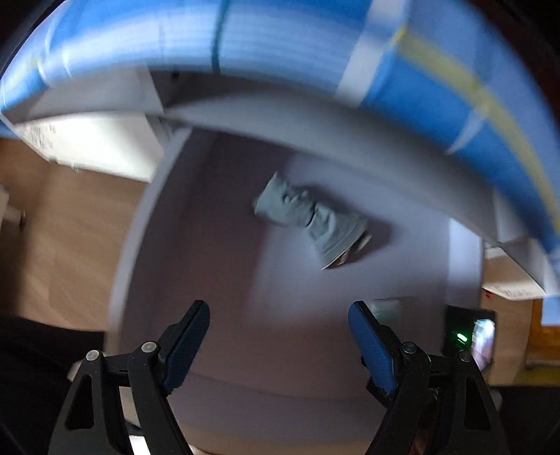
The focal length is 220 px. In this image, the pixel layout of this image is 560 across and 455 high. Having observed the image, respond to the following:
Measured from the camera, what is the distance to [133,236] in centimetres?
15.7

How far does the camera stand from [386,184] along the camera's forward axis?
23.8cm

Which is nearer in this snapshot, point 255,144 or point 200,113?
point 200,113

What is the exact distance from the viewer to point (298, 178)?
0.738 feet

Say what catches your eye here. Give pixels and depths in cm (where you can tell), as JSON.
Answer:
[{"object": "green light", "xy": [462, 338]}, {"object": "blue checked cloth", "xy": [438, 94]}, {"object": "wooden floor", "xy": [63, 228]}, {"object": "sock", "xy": [312, 220], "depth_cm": 21.5}]

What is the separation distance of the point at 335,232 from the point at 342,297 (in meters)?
0.07

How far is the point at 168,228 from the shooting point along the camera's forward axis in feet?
0.63

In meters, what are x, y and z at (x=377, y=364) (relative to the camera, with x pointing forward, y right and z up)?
(0.070, 0.040, -0.049)

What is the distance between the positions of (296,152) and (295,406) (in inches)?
11.09

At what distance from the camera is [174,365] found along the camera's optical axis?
0.207ft

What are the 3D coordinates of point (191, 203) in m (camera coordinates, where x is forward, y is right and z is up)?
(0.208, -0.089, 0.040)

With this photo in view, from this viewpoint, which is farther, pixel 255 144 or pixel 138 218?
pixel 255 144

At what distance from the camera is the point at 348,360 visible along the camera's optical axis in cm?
19.7

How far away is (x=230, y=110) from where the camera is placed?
163 millimetres

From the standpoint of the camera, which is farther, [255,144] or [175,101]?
[255,144]

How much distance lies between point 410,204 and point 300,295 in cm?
18.2

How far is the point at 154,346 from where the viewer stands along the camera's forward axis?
0.07 meters

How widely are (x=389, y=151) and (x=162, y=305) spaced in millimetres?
267
